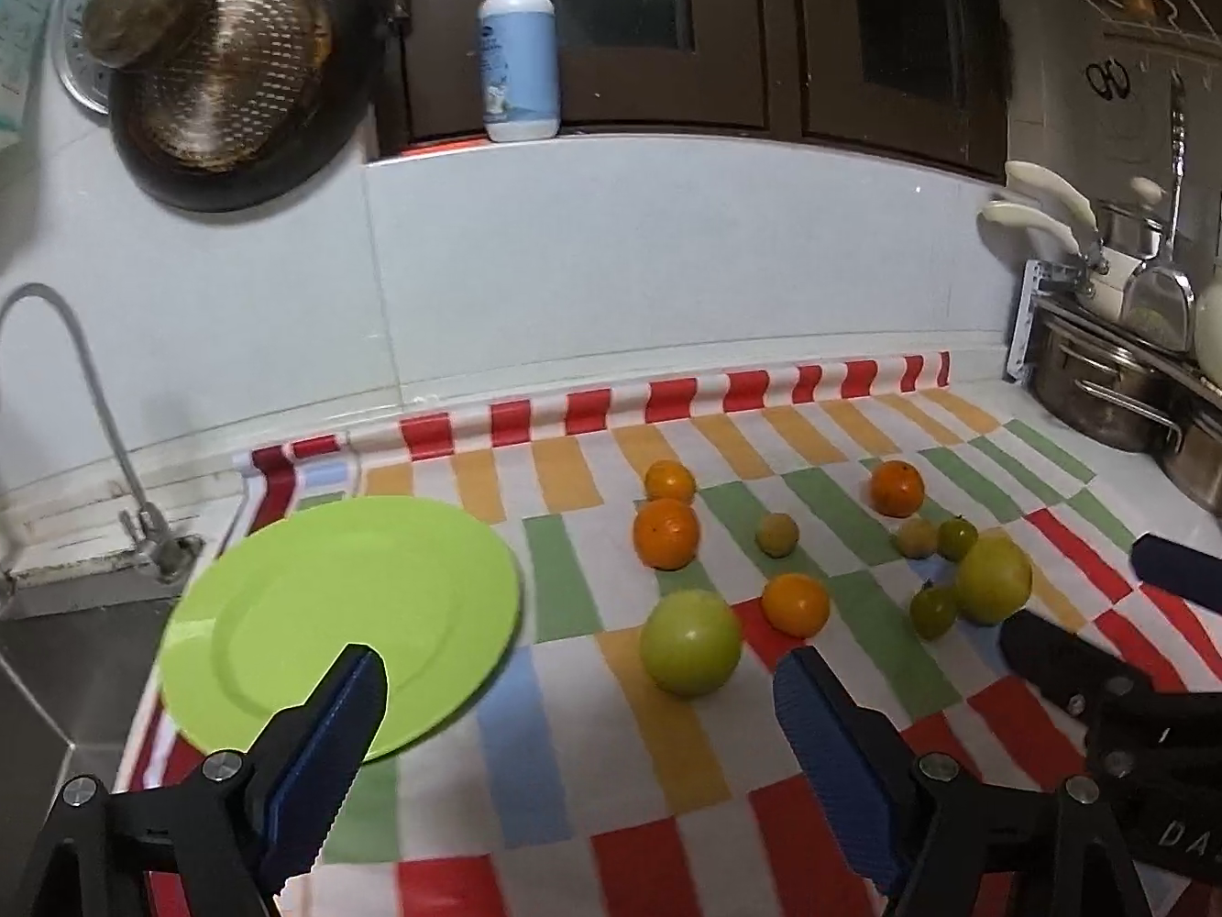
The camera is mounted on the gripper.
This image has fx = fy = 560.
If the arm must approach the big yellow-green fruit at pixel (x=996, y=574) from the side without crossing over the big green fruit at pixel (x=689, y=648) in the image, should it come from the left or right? Right.
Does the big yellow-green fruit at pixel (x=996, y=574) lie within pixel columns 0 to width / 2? No.
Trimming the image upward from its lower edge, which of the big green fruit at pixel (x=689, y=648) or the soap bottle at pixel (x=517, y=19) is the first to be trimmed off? The big green fruit.
